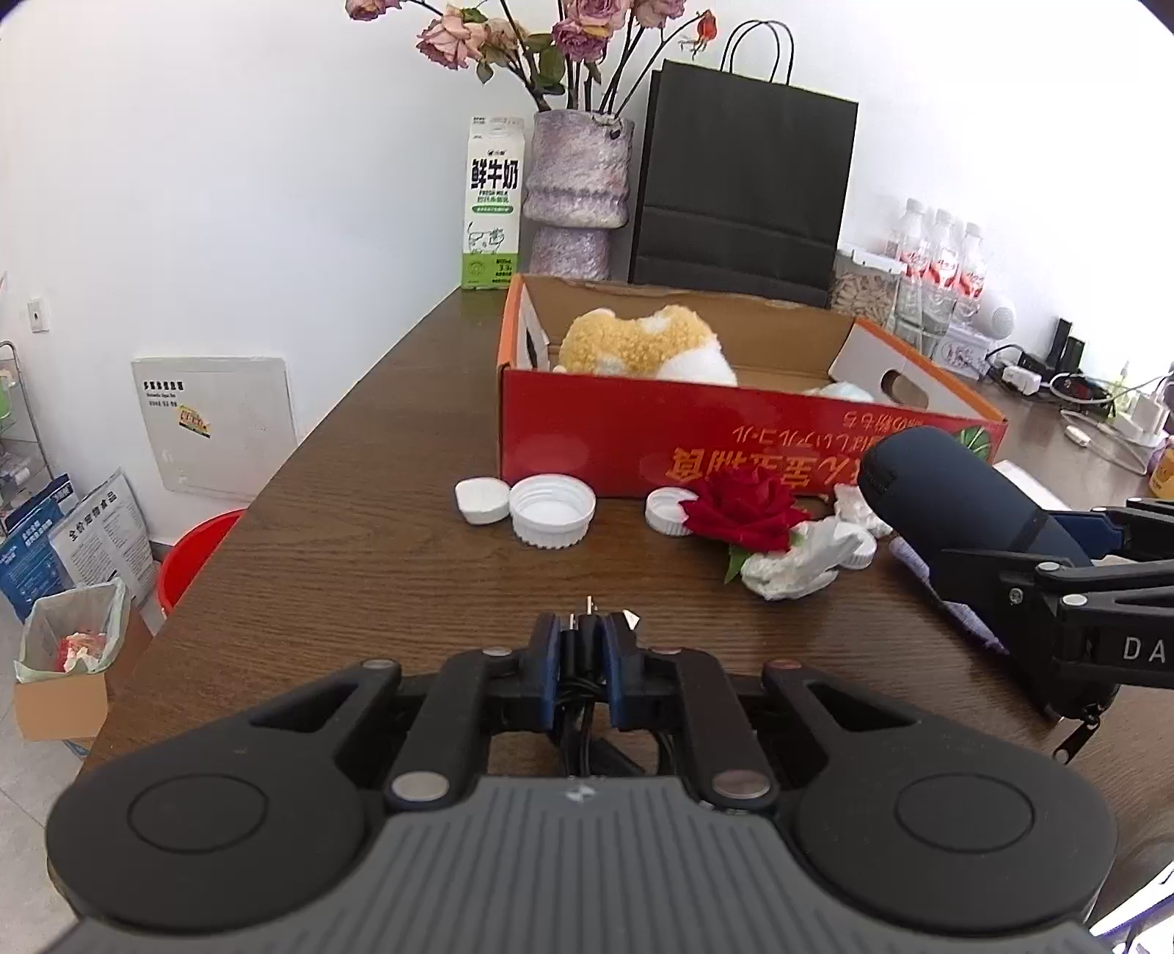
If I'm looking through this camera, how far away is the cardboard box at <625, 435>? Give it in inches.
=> around 10.7 in
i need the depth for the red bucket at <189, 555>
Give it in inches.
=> around 33.5 in
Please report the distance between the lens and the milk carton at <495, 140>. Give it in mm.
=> around 574 mm
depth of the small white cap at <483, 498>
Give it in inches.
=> around 10.5 in
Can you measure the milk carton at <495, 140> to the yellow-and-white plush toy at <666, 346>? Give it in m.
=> around 0.451 m
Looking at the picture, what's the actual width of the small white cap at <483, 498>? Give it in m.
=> around 0.026 m
